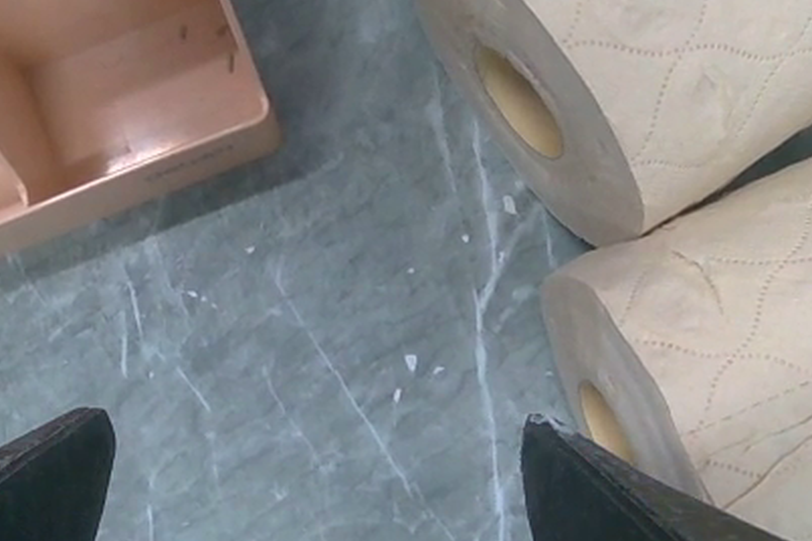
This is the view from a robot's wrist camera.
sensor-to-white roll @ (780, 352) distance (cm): 18.3
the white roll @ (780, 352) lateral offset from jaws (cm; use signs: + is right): 10.0
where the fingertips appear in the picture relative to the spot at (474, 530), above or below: above
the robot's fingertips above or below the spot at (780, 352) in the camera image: below
